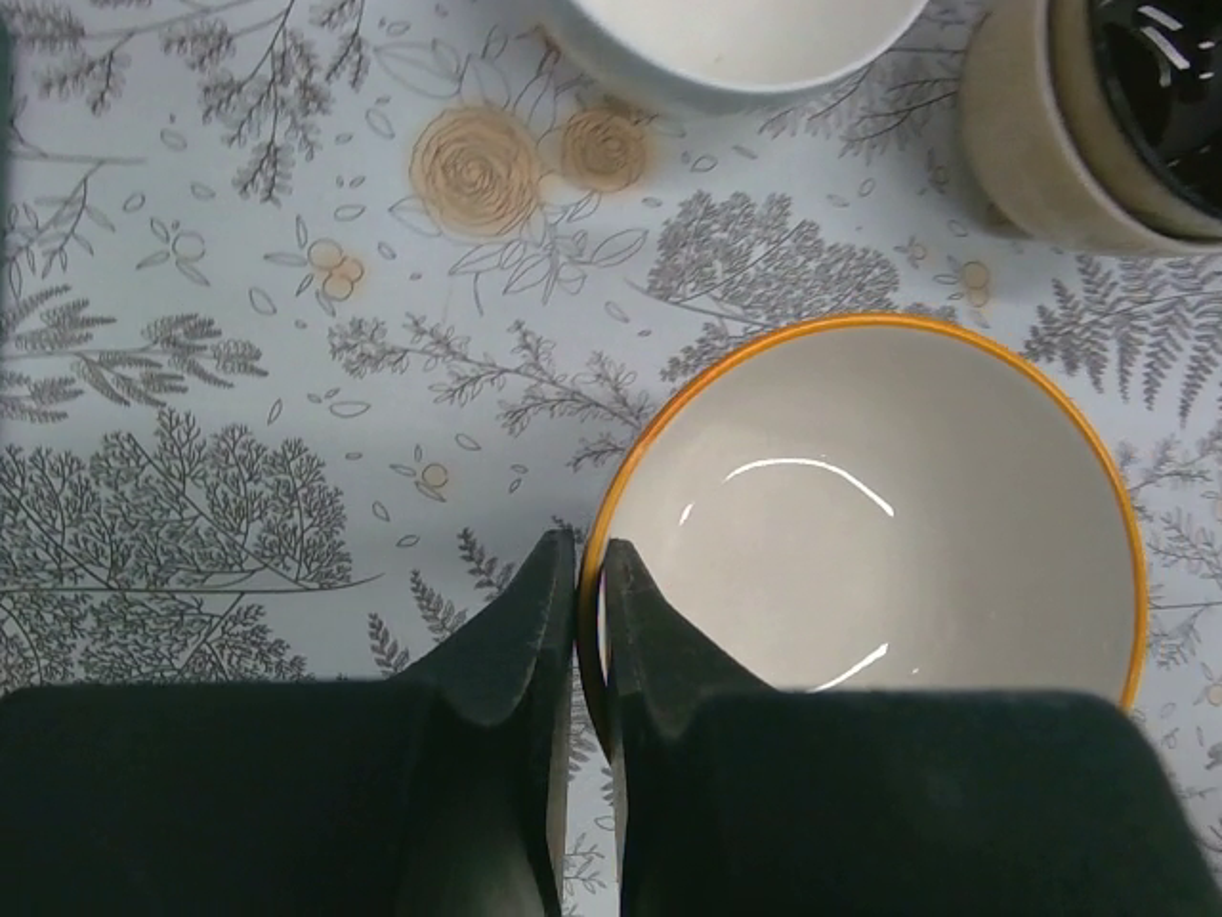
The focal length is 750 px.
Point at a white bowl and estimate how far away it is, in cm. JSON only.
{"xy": [871, 501], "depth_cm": 18.4}
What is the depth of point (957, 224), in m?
0.265
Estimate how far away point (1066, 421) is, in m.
0.152
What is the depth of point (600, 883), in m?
0.249
